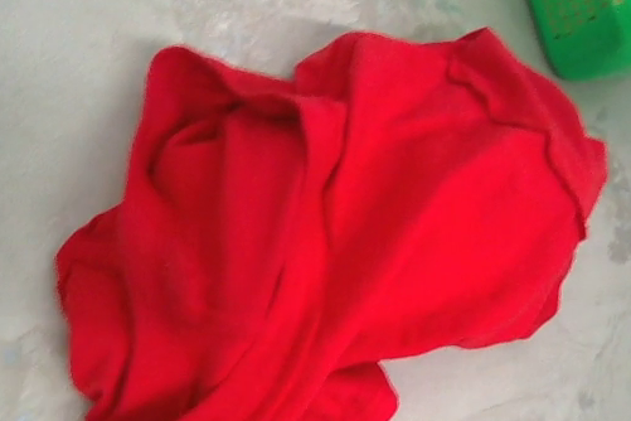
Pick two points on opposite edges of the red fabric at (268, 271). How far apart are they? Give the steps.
Physical span: about 28.0 cm
Opposite edges: (58, 288), (574, 247)
Span in pixels = sqrt((574 - 58)^2 + (288 - 247)^2) = 518 px
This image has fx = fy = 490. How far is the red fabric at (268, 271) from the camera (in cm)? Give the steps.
Depth = focal length * physical span / span in pixels = 490 * 28.0 / 518 = 26.5 cm
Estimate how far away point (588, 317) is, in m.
0.437
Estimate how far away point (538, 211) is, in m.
0.281
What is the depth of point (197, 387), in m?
0.206
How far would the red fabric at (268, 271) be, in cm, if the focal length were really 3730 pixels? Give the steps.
Depth = focal length * physical span / span in pixels = 3730 * 28.0 / 518 = 201.6 cm
